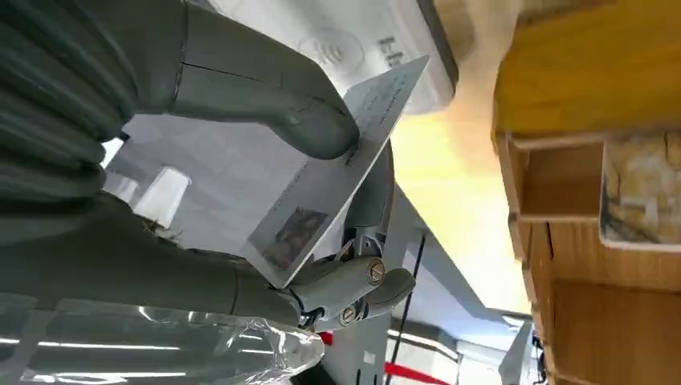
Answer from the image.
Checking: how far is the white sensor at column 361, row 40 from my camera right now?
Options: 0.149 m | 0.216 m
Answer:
0.149 m
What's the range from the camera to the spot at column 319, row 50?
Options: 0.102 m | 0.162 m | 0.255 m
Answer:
0.162 m
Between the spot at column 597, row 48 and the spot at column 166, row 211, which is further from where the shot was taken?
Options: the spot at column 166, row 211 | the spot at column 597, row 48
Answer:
the spot at column 166, row 211
